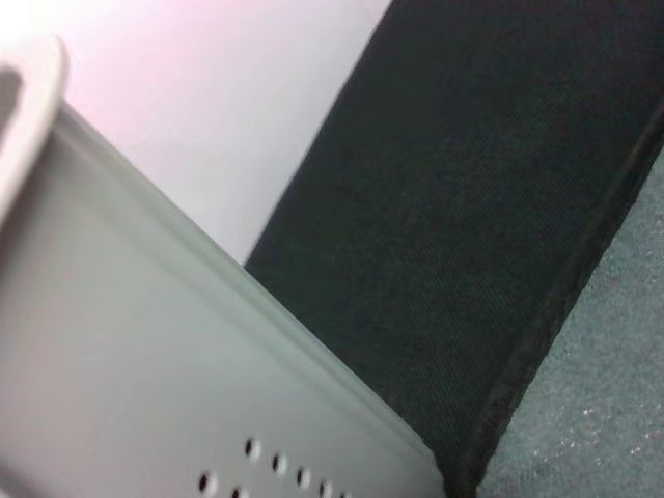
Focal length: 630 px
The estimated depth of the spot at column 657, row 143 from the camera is 29 centimeters.
